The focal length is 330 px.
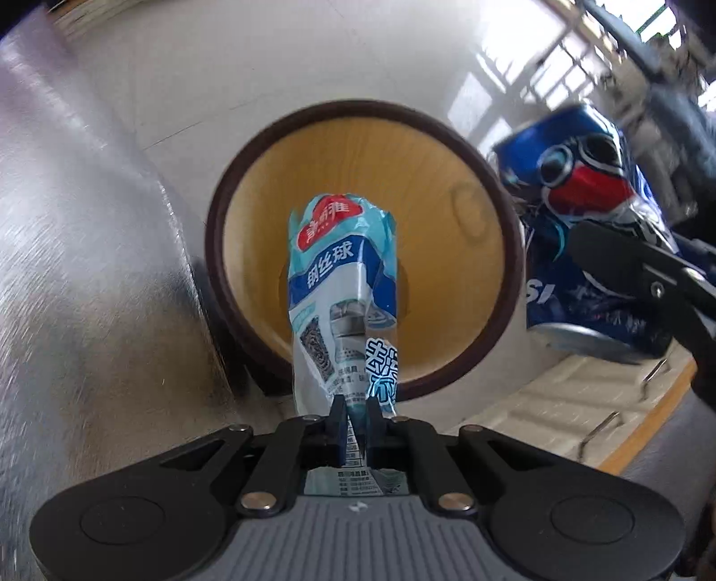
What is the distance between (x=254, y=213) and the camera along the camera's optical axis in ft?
0.84

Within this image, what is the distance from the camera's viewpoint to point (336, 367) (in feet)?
0.41

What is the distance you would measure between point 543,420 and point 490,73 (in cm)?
107.0

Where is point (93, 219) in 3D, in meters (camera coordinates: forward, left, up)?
(0.206, 0.220, 0.089)

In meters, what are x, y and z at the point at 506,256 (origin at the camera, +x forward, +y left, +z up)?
(0.248, -0.121, 0.056)

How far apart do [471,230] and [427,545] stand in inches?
11.08

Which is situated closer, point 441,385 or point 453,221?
point 441,385

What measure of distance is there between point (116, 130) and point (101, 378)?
323 mm

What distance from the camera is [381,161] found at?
28.5 cm

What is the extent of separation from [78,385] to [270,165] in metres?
0.22

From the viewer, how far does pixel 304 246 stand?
0.14m

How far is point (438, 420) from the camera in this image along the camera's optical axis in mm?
755

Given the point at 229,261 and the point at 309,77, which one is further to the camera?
the point at 309,77

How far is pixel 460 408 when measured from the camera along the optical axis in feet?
2.50

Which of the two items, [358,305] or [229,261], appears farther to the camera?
[229,261]

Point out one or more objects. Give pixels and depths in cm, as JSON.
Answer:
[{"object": "blue-and-white wrapper", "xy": [342, 286], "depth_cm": 12.8}, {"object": "round bin", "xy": [452, 250], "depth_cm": 31.1}]

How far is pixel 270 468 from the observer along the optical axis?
7.2 cm

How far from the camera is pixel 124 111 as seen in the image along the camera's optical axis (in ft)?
2.21
